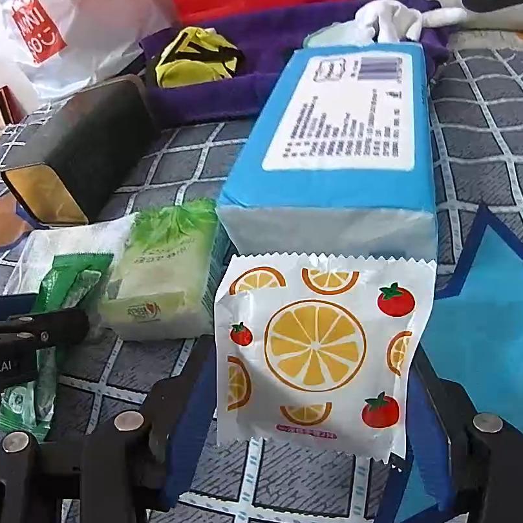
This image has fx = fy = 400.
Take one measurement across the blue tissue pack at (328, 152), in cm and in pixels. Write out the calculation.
True size ≈ 8.6 cm
Endpoints: (240, 152), (431, 152)
Apparent size = 431 − 240 = 191 px
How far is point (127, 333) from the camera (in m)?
0.183
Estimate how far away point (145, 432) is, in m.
0.070
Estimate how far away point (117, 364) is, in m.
0.180
